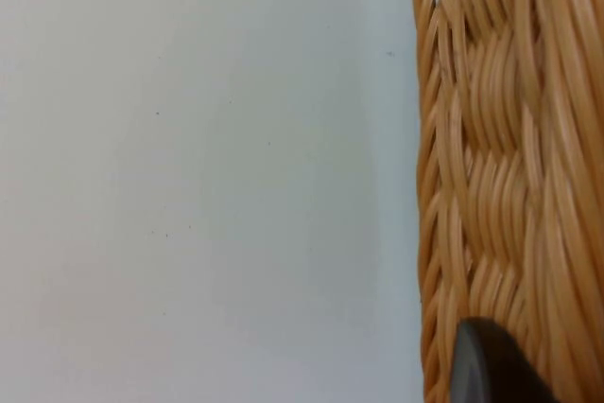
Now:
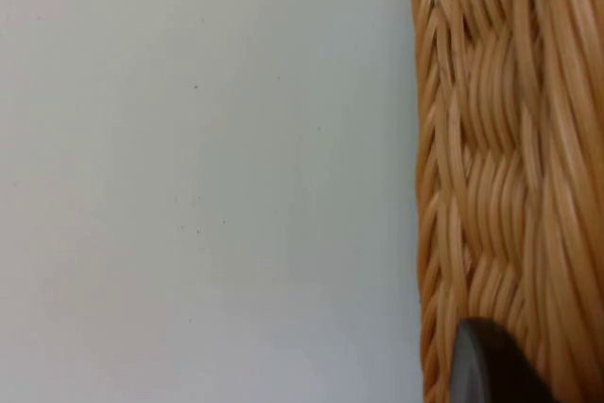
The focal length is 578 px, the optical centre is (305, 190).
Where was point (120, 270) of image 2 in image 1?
[99, 272]
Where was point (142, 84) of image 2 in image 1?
[109, 114]
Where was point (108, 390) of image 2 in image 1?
[94, 376]
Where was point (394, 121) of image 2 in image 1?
[337, 132]
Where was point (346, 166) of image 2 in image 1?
[296, 174]
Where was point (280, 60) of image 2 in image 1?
[229, 86]
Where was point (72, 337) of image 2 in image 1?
[60, 331]
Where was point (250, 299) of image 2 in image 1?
[216, 293]
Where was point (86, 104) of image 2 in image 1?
[62, 134]
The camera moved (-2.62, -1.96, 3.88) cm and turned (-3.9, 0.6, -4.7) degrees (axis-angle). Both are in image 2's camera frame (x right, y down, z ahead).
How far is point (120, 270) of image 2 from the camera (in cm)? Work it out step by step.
Match in image 1: (99, 272)
Lens distortion: small
Corrected for the turn = (99, 272) rotated by (3.9, -0.6, 4.7) degrees = (89, 215)
Disparity in y = 215 - 270 = -55 px
Pixels from centre = 215 - 190 = 25 px
Depth = (focal length * move down - pixels from centre * move ahead) / disparity = (578 * (-1.96) - 25 * 3.88) / (-55) = (-1132.88 - 97) / (-55) = -1229.88 / (-55) = 22.4 cm
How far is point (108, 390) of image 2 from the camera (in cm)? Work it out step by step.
Match in image 1: (94, 376)
Lens distortion: small
Corrected for the turn = (94, 376) rotated by (3.9, -0.6, 4.7) degrees = (78, 316)
Disparity in y = 316 - 390 = -74 px
Pixels from centre = 316 - 190 = 126 px
Depth = (focal length * move down - pixels from centre * move ahead) / disparity = (578 * (-1.96) - 126 * 3.88) / (-74) = (-1132.88 - 488.88) / (-74) = -1621.76 / (-74) = 21.9 cm
